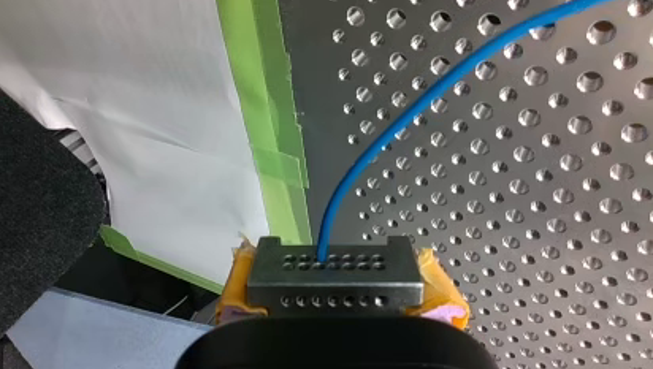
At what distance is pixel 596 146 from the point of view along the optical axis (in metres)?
0.206

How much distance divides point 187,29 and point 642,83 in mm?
234

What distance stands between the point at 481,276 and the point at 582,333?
6.5cm

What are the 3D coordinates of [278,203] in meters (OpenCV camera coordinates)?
(-0.036, 0.014, 0.350)

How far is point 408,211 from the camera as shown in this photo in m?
0.287

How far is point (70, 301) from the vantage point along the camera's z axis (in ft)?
1.874

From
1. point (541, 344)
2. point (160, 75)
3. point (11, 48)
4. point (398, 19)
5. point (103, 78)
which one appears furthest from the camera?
point (11, 48)

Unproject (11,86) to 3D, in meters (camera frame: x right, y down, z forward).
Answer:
(-0.323, -0.101, 0.494)

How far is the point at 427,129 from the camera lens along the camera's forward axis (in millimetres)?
242

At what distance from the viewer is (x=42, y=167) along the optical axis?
0.500m

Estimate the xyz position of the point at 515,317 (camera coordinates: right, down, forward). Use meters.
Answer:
(0.119, 0.084, 0.300)

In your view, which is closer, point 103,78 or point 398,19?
point 398,19

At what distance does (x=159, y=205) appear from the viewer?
18.66 inches

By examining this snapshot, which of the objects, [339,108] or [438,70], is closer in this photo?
[438,70]

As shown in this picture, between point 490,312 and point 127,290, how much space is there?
2.504 feet

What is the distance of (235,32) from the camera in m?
0.264

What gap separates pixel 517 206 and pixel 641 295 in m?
0.077

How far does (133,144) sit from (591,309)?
0.377m

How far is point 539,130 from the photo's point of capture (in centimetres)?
21.2

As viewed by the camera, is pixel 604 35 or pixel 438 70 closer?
pixel 604 35

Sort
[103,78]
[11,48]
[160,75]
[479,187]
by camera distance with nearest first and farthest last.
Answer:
[479,187] → [160,75] → [103,78] → [11,48]

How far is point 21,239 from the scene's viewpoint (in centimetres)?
47.1

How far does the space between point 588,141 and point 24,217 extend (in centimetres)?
49.6
